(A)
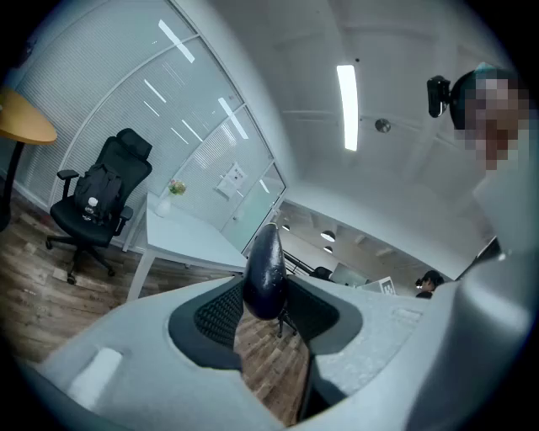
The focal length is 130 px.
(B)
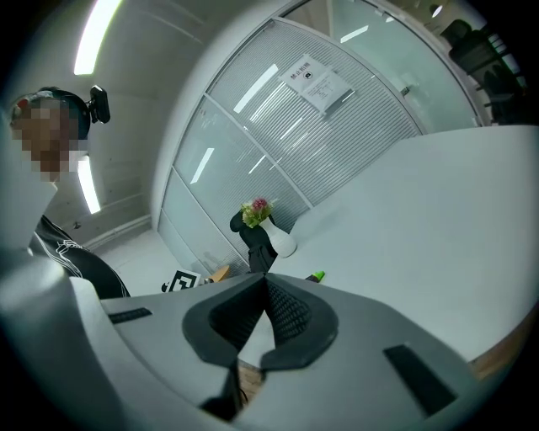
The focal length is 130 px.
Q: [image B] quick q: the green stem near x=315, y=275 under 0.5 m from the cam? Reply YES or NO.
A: YES
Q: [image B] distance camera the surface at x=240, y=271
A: 1.75 m
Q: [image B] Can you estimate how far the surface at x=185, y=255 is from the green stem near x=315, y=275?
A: 2.91 m
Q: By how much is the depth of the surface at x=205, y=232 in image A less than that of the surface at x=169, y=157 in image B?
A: 0.26 m
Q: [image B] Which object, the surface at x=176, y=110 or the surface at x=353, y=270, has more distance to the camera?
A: the surface at x=176, y=110
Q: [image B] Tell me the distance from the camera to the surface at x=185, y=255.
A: 2.37 m
